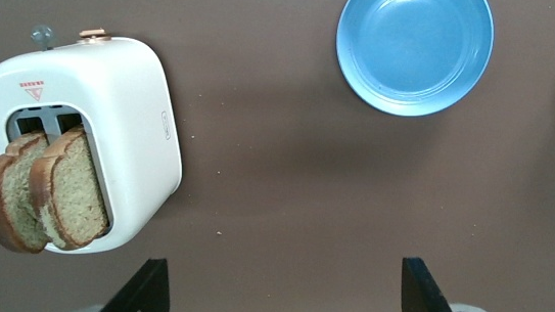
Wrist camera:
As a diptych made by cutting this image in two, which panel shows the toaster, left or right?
Left.
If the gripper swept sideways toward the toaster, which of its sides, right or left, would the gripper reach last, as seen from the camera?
Left.
